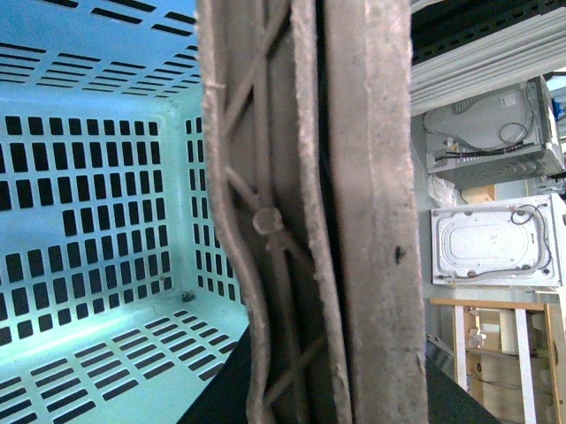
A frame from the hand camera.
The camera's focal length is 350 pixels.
Looking through the camera, the spot at pixel (168,293) is about 0.340 m away.
Going straight from the spot at pixel (58,377) to the spot at pixel (189,161) covers 0.196 m.
The camera depth at the spot at pixel (13,197) is 0.253 m.
Comparing the spot at pixel (169,389) and the spot at pixel (189,161), the more distant object is the spot at pixel (189,161).
The z-distance from the camera to the spot at pixel (58,377) is 0.249 m.
In this image, the depth of the spot at pixel (38,84) is roughly 0.232 m.
Along the camera's viewing axis, the spot at pixel (29,353) is 0.269 m out.
